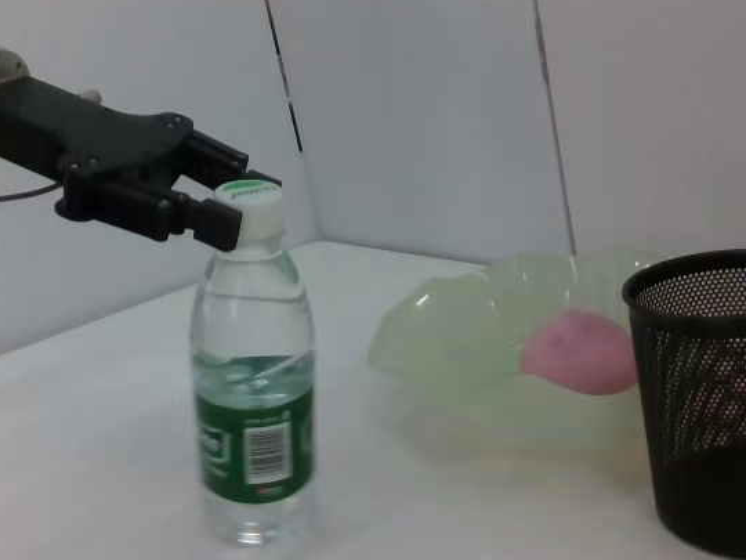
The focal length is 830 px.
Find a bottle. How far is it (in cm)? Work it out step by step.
Pixel: (253, 321)
Endpoints: (192, 362), (312, 362)
Apparent size = 312 − 192 = 120 px
Actual size ≈ 5.6 cm
Distance = focal length × actual size ÷ apparent size = 830 × 5.6 ÷ 120 = 38.7 cm
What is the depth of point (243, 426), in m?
0.39
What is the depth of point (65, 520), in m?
0.48
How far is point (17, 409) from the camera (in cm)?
67.5
